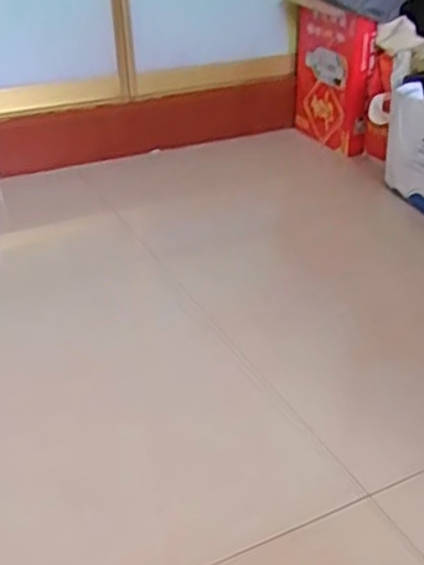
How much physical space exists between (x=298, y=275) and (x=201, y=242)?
265 mm

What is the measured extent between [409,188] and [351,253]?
28.9 cm

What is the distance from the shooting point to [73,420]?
4.737 feet

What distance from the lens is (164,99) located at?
1.668 metres

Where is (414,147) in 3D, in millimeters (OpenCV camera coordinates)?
(437, -285, 1526)

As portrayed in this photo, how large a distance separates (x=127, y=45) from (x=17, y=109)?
498 millimetres

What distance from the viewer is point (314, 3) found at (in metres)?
1.727

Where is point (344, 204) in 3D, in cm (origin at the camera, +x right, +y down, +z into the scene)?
(33.8, -19.4, 180.5)

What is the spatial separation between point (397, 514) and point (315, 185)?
3.492 feet

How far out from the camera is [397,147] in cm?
159.7

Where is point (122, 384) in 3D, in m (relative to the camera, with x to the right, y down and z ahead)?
(-0.185, 0.213, 1.451)

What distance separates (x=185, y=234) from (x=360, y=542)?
1.054 m

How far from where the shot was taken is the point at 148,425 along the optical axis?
1.427 metres

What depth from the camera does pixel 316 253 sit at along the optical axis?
1824mm

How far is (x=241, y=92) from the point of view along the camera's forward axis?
5.790ft

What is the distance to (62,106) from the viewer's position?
1.546 m

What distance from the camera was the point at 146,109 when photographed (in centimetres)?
166.4

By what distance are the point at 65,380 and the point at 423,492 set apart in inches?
31.59
